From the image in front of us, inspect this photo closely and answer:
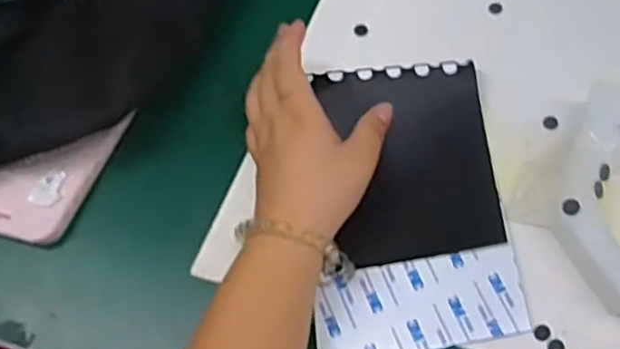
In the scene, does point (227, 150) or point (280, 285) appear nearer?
point (280, 285)

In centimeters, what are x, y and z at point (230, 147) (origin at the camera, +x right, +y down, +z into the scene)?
(-5.1, -1.9, 48.3)

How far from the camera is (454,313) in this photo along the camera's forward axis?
0.386 m

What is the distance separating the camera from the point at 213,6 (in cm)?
53.9

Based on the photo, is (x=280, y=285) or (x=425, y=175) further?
(x=425, y=175)

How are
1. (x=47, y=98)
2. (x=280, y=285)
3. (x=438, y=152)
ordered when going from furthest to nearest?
(x=47, y=98) > (x=438, y=152) > (x=280, y=285)

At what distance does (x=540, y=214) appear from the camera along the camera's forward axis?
0.397m

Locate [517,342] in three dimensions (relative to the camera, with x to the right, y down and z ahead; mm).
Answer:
(119, 97, 370)

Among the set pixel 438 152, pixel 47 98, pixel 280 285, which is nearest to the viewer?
pixel 280 285

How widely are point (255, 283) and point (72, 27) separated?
0.256 meters

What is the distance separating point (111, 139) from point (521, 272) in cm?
28.6

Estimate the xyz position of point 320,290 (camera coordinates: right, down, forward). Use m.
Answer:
(0.008, 0.070, 0.414)

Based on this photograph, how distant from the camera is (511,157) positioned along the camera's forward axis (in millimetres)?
426

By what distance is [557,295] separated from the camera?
37.5 cm

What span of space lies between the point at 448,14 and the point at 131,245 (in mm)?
273

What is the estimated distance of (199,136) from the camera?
1.602 ft

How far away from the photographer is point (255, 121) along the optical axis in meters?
0.436

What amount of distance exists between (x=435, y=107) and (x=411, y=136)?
0.025 m

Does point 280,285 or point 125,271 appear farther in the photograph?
point 125,271

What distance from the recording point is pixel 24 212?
1.564 feet

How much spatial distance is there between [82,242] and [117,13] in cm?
16.6

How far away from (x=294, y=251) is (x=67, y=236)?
6.89 inches

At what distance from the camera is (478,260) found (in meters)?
0.397
